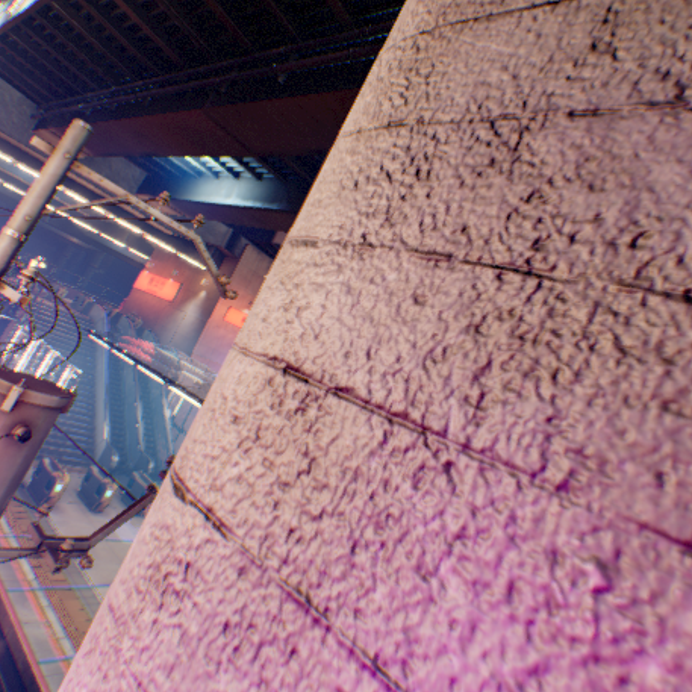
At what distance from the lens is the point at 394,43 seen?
1636 millimetres

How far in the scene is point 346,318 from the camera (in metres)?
1.26

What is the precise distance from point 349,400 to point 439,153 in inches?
27.6

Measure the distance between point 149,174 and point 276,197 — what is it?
40.7 ft

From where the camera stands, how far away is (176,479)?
151cm

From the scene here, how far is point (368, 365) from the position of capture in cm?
116

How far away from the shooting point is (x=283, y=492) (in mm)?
1191

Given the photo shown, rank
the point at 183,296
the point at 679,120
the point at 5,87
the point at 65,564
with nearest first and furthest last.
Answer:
the point at 679,120 < the point at 65,564 < the point at 5,87 < the point at 183,296

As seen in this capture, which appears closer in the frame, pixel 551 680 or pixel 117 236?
pixel 551 680

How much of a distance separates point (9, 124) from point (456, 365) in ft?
97.9

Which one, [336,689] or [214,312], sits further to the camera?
[214,312]

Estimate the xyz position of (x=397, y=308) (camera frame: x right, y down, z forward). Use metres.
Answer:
(0.13, -0.10, 1.17)

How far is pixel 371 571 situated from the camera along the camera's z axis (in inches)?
38.8

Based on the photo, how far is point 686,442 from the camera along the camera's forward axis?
720 mm

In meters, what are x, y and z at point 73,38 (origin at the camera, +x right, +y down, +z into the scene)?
(-9.16, -10.49, 16.52)

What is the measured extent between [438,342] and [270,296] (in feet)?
2.19

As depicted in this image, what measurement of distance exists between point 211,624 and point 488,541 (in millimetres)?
698

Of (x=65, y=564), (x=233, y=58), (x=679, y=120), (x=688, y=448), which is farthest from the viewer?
(x=233, y=58)

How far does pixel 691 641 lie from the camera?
65 cm

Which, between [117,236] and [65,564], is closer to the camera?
[65,564]

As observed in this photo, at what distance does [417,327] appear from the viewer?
1111 mm

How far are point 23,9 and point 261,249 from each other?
68.1ft

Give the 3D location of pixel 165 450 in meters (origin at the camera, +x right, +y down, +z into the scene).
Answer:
(-10.32, 5.92, 30.21)
